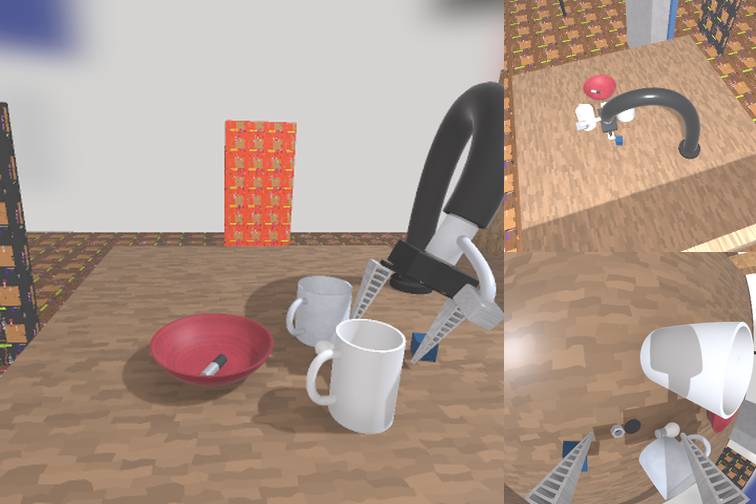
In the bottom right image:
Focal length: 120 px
Could you tell me how far to the left or right the coin at x=632, y=426 is from the fingers? Answer: 0.7 centimetres left
Does reaching the bulb at x=668, y=430 mean moving the hand left or right? Answer: Right
Tell me how far the end effector's fingertips are from the nut at x=618, y=433. Answer: 3.3 centimetres
Along the gripper's pointing direction, would the bulb at x=668, y=430 lie beyond a 7 centimetres advance? Answer yes or no. Answer: No
depth of the coin at x=632, y=426 Answer: 16.1 centimetres
